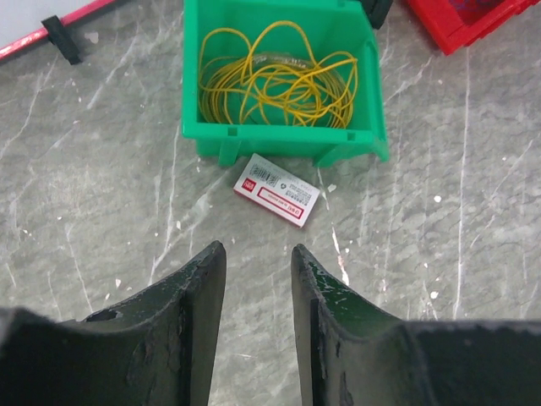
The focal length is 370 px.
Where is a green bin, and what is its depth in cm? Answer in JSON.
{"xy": [285, 140], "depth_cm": 26.6}
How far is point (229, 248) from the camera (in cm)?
32.0
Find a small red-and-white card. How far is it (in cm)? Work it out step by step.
Location: (274, 190)
Edge pixels: (243, 171), (312, 210)
Apparent size = sqrt((312 - 243)**2 + (210 - 171)**2) = 79 px
Actual size ~ 6.9 cm
Distance from the camera = focal length * actual size / apparent size = 370 * 6.9 / 79 = 32.3 cm
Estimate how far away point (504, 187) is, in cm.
38.5
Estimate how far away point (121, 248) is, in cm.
30.3
